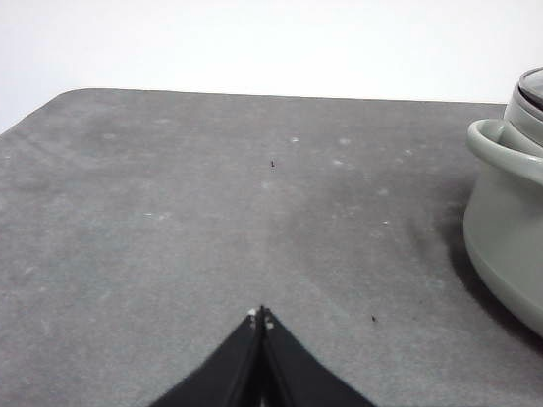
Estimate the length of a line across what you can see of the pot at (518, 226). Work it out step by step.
Real size ~ 15.0 cm
Opposite edges: (515, 85), (515, 316)
Apparent size = 316 - 85 = 231 px
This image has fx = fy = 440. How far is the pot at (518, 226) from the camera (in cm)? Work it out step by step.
Depth = focal length * real size / apparent size = 440 * 15.0 / 231 = 28.6 cm
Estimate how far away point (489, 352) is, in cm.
28.2
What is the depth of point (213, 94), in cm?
72.5
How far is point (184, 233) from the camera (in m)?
0.38
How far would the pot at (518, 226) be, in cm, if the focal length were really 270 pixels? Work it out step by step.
Depth = focal length * real size / apparent size = 270 * 15.0 / 231 = 17.5 cm
